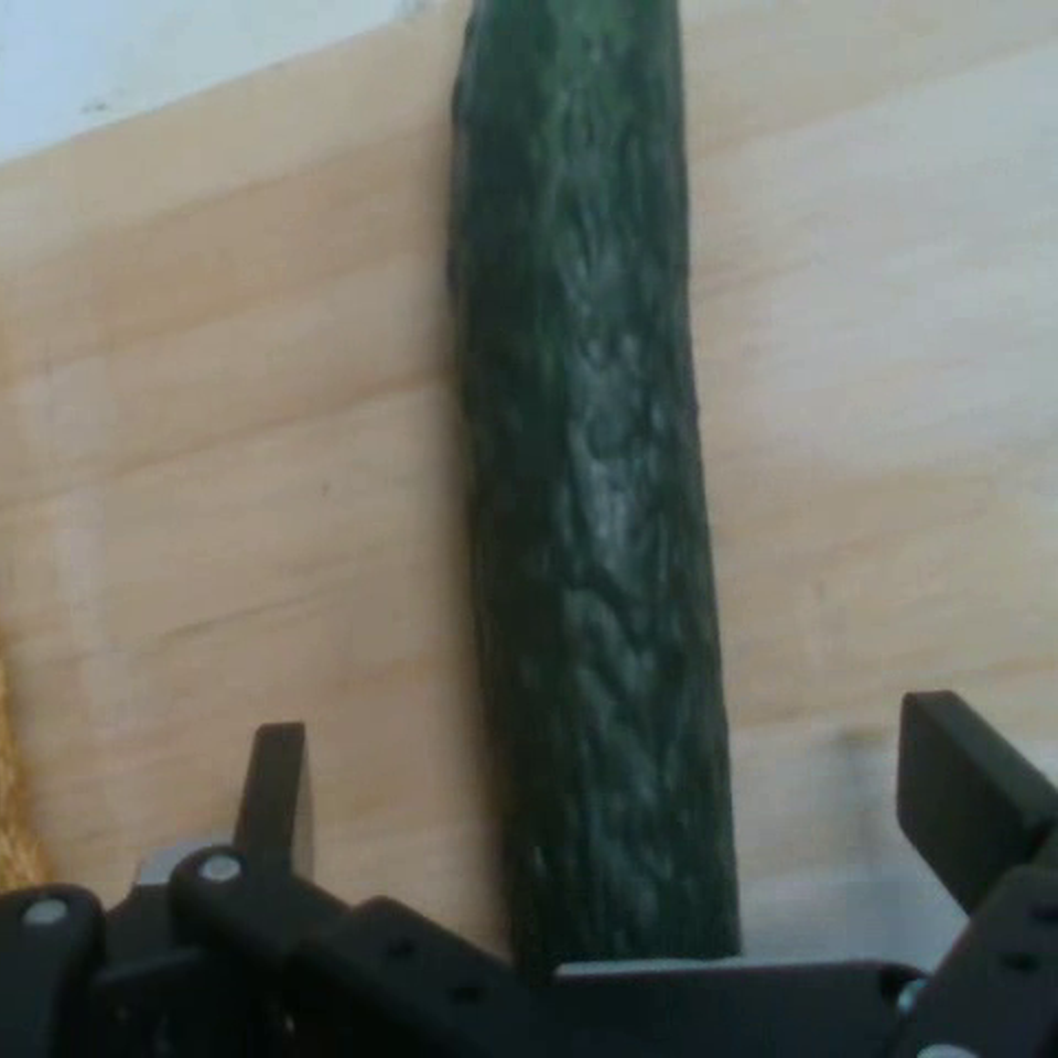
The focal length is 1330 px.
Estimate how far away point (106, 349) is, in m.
0.26
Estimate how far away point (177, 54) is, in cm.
26.7
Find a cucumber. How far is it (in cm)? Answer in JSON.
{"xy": [569, 247], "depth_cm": 20.4}
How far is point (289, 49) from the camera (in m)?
0.26
